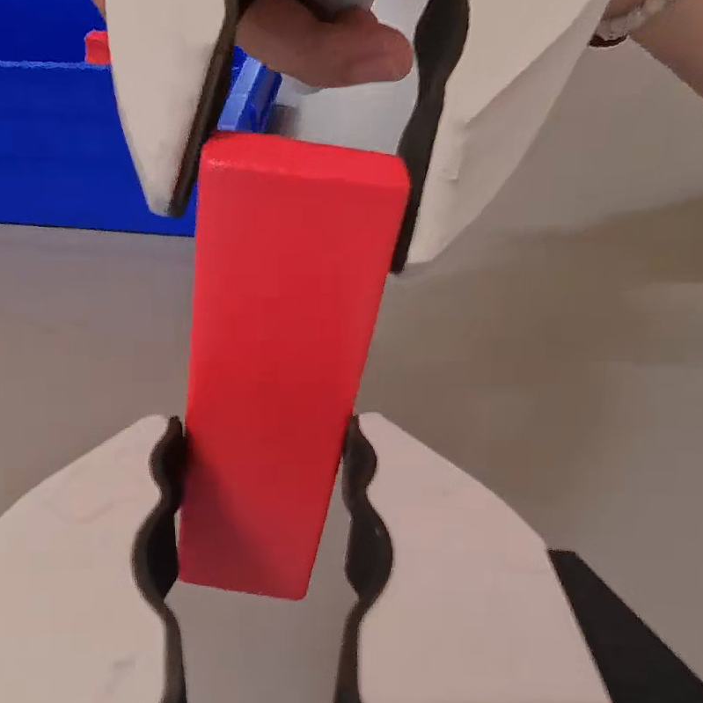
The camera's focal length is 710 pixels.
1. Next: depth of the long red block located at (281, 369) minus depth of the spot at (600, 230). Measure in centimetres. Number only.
-30.6
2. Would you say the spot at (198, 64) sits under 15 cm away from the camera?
yes
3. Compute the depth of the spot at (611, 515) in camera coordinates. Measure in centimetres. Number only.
29.7
